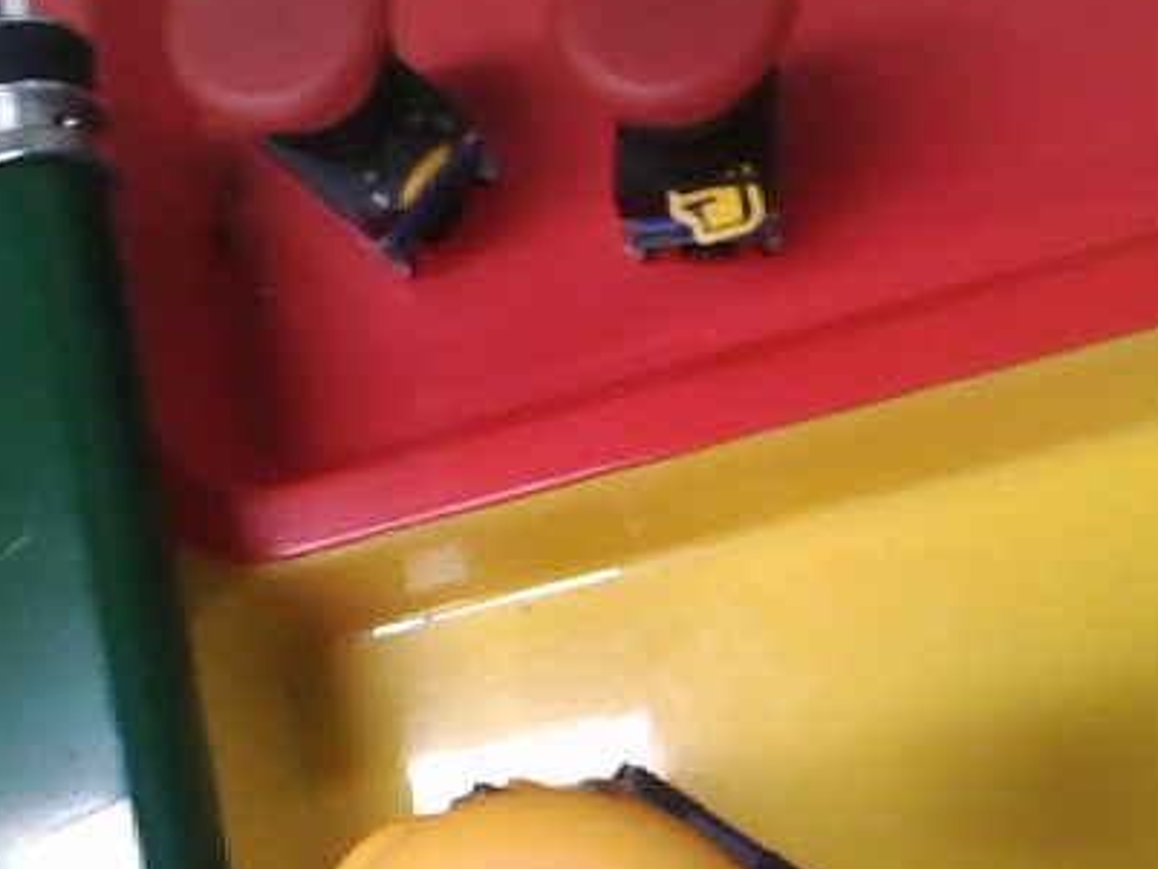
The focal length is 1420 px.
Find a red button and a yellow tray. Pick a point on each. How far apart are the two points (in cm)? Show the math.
Red button: pixel (668, 38), depth ≈ 21.8 cm
Yellow tray: pixel (1061, 653), depth ≈ 27.0 cm
Difference across the image ≈ 12.4 cm
Depth difference = 27.0 − 21.8 = 5.2 cm
Total distance = √(difference across the image² + depth difference²) = √(12.4² + 5.2²) = 13.4 cm
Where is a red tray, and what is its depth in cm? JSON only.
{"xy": [1046, 160], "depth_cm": 27.7}
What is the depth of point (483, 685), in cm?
29.0
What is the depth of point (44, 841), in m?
0.234
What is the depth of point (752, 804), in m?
0.278
